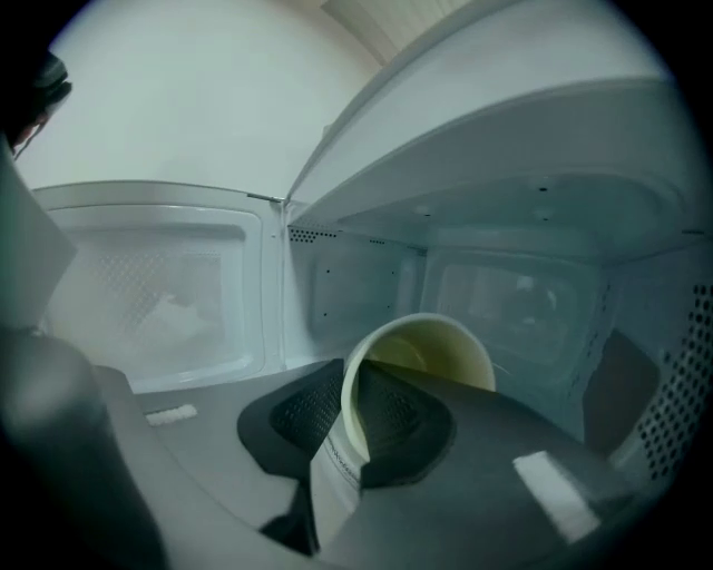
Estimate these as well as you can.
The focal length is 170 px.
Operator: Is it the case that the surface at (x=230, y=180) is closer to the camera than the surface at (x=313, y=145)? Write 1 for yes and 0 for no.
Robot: 1
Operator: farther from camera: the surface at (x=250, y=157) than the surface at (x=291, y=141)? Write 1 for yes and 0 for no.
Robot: 0
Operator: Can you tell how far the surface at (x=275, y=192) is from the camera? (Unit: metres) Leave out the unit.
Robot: 0.580
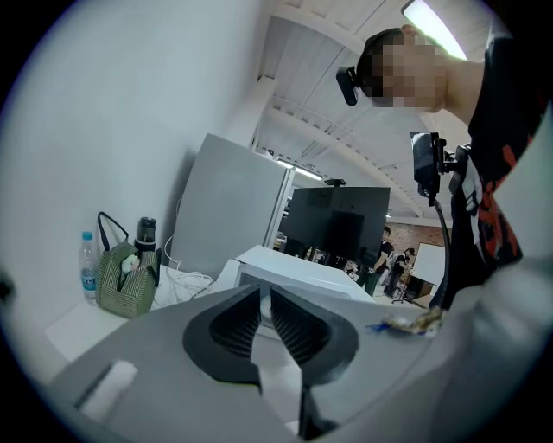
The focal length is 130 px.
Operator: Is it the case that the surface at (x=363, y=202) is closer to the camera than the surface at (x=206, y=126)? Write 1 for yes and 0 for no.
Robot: 0
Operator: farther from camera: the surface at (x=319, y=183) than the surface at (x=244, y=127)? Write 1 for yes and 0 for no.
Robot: 1
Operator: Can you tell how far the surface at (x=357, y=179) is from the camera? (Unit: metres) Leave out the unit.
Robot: 3.055
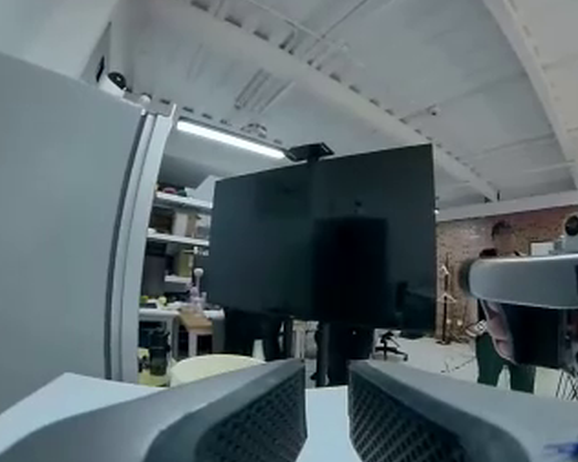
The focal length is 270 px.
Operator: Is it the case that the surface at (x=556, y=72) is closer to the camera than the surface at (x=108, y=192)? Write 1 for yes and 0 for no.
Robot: 0
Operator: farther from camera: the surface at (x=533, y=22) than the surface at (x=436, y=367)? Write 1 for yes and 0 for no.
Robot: 0
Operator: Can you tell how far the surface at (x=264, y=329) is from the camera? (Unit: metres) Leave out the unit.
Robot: 1.871
